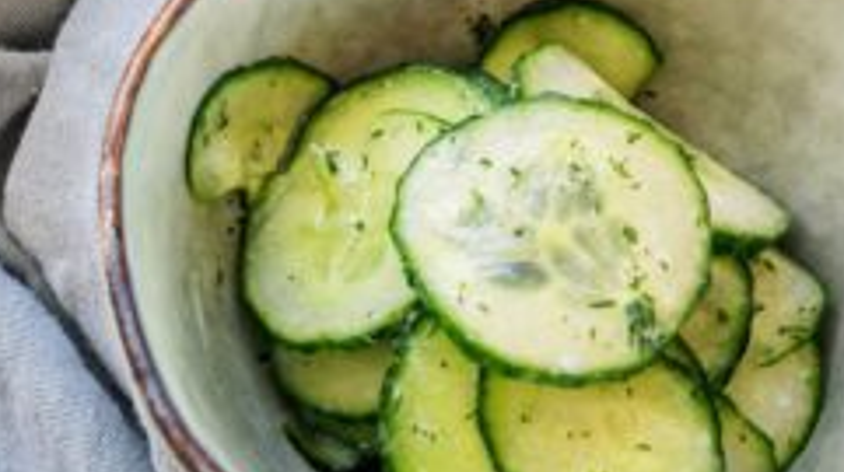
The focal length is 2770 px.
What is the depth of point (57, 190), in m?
0.489
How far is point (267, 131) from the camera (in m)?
0.453
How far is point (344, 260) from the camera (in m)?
0.434
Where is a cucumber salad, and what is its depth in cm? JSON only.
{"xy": [523, 305], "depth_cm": 40.8}
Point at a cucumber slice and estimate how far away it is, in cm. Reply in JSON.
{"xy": [555, 239], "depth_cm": 41.7}
